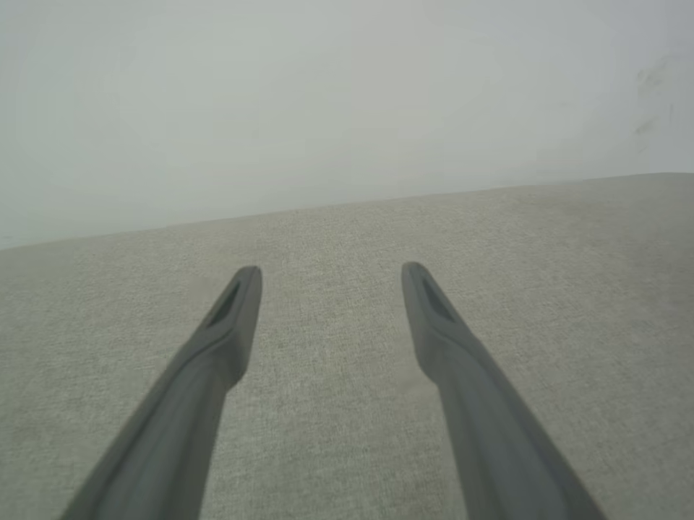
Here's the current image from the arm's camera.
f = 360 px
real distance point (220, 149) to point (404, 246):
33.9 centimeters
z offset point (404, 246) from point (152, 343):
8.5 centimeters
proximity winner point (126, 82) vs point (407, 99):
Point (126, 82)
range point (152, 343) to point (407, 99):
46.5 centimeters
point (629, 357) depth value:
20.0 centimeters
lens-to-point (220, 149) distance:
50.6 centimeters
